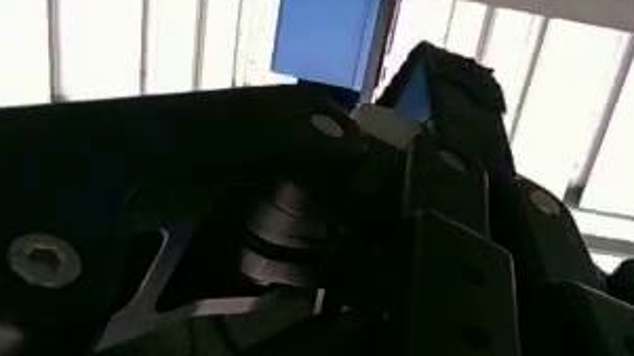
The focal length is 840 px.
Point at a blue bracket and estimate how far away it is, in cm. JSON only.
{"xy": [331, 22], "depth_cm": 17.9}
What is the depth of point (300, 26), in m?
0.180
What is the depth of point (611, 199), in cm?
39.7
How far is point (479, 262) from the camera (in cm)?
9.6
